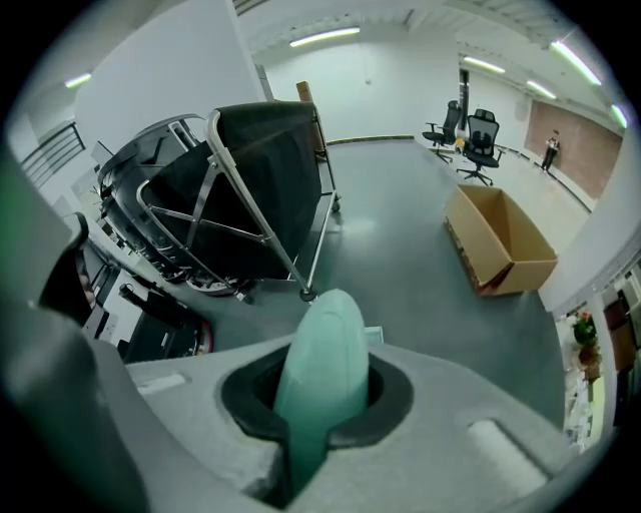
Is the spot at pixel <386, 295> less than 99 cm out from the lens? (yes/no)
yes
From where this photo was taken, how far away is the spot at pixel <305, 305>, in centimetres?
~80.6 cm
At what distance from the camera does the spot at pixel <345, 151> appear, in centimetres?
~245.4 cm
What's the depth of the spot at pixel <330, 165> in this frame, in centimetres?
~95.2 cm
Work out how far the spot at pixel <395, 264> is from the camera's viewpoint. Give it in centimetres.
~81.7 cm
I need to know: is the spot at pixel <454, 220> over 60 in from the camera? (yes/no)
no
